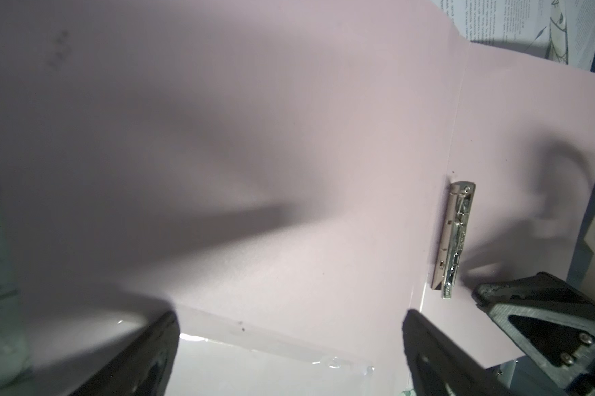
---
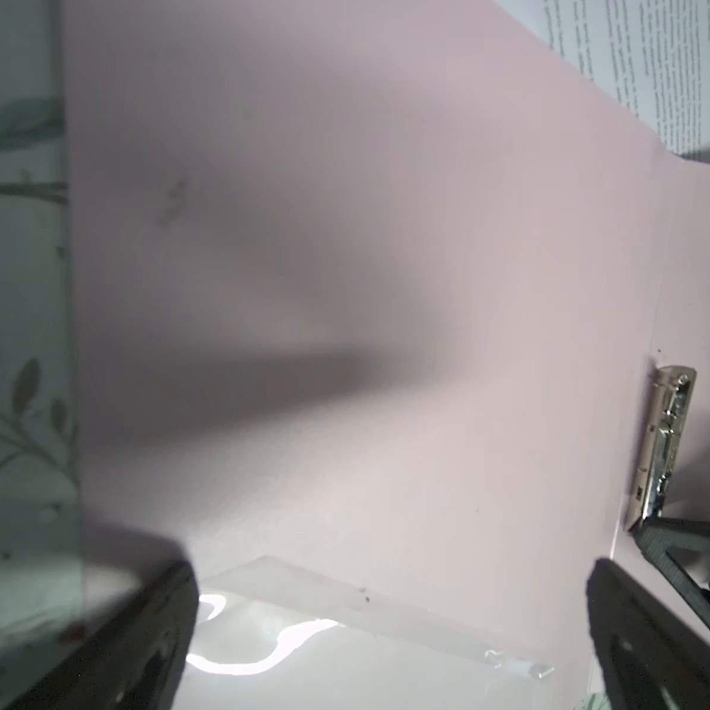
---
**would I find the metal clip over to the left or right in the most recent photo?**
right

